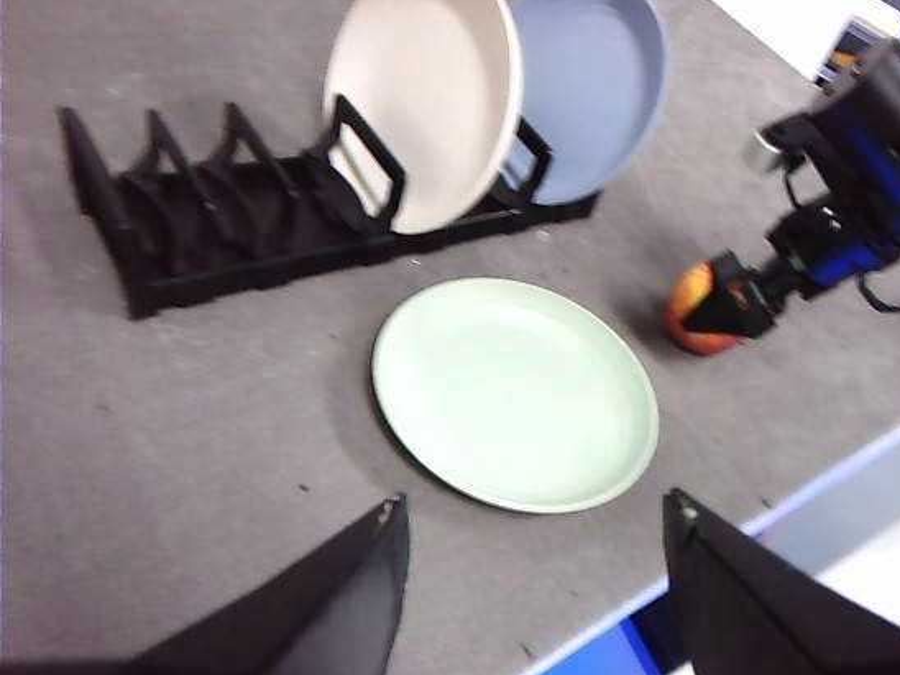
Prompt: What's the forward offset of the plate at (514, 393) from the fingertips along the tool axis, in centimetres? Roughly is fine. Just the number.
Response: 39

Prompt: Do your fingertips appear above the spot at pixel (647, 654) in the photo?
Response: yes

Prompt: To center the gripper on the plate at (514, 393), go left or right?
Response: left

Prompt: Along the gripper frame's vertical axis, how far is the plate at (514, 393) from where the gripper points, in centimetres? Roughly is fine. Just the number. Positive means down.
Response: 13

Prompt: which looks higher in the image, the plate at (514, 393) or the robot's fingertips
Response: the plate at (514, 393)

